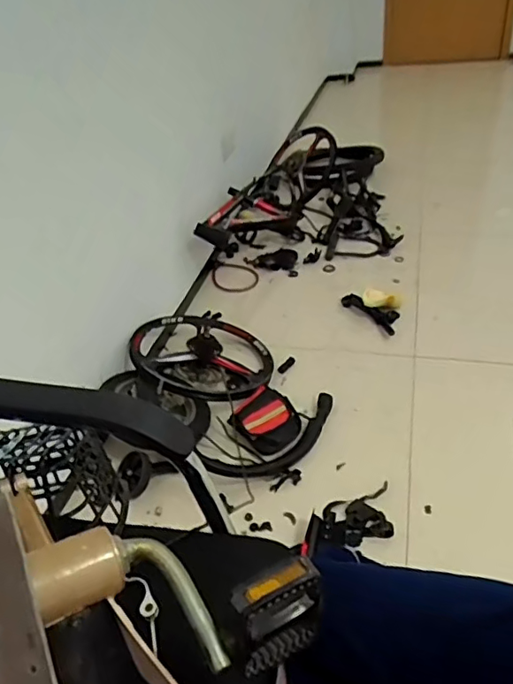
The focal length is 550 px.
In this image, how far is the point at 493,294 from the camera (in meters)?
1.767

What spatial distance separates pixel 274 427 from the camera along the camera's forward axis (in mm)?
1384

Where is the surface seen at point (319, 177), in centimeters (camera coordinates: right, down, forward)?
(27.8, -72.5, 239.7)

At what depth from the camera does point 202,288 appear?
194.3 centimetres

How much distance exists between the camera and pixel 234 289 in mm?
1986

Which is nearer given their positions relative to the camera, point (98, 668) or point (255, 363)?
point (98, 668)

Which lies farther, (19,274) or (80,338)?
(80,338)

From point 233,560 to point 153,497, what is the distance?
648 mm

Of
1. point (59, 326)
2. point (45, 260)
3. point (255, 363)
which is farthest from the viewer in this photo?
point (59, 326)

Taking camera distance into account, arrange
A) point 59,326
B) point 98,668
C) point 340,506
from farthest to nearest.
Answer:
point 59,326 > point 340,506 > point 98,668

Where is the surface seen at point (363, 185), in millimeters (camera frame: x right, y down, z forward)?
(454, -663, 2304)

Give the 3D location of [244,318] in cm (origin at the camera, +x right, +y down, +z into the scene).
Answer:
(-4.1, -8.0, 187.1)

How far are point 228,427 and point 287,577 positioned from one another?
101.7 centimetres

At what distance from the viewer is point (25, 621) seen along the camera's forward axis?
0.974 ft

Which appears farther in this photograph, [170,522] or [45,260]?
[45,260]

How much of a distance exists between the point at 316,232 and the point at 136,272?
0.726 m

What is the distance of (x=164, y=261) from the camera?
1.921m

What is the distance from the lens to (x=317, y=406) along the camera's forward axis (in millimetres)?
1452

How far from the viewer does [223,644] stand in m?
0.374

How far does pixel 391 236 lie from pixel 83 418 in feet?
5.764

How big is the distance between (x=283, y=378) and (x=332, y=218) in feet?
2.956

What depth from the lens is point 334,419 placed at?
54.11 inches

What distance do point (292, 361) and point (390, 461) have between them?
0.435 meters
